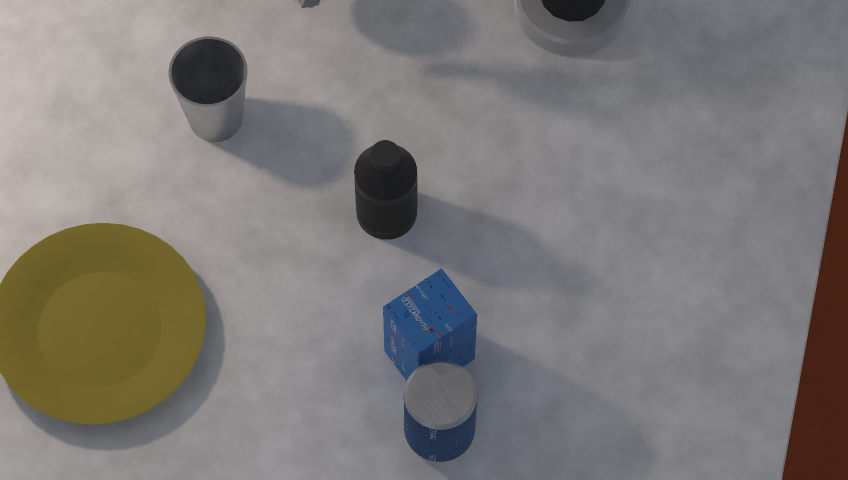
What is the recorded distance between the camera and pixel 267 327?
268.0cm

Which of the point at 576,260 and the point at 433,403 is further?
the point at 576,260

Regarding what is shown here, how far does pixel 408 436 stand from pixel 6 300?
453 mm

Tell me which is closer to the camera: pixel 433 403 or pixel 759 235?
pixel 433 403

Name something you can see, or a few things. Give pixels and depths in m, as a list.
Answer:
- can [440,410]: 2.527 m
- plate [99,323]: 2.677 m

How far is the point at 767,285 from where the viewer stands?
2.701m

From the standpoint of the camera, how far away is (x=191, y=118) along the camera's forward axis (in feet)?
8.902

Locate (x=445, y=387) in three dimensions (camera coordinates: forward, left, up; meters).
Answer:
(2.537, -0.022, -0.148)

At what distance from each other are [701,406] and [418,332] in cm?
32.5

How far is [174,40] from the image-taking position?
2817 mm

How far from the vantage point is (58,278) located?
8.840 ft

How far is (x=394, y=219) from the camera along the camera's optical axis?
8.775 ft

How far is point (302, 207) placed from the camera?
8.975 feet

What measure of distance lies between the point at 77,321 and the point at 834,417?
43.03 inches

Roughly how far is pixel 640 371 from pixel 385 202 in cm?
32.3

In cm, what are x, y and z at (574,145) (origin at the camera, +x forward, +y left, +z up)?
(276.6, -16.5, 10.4)

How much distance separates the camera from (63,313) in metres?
2.681
